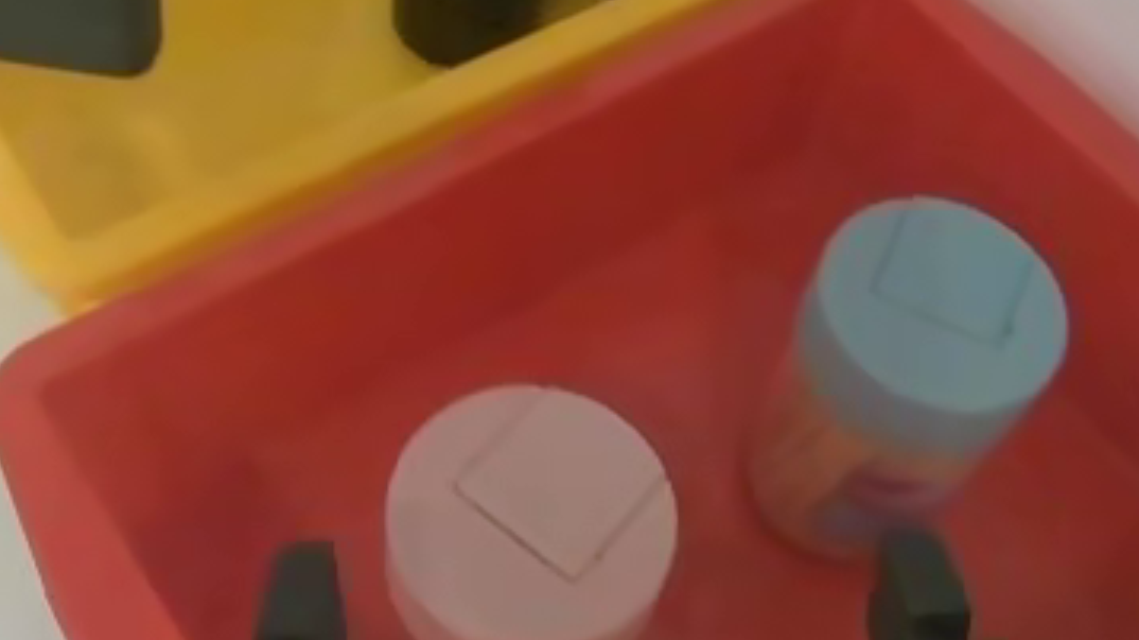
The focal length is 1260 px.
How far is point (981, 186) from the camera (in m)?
0.31
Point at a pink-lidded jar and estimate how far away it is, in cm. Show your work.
Location: (526, 565)
Edge pixels: (389, 565), (669, 565)
Size in pixels = 669 - 389 = 280 px
Real size: about 4.6 cm
Depth = focal length * real size / size in pixels = 1260 * 4.6 / 280 = 20.7 cm
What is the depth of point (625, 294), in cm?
33.0
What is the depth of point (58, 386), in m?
0.23
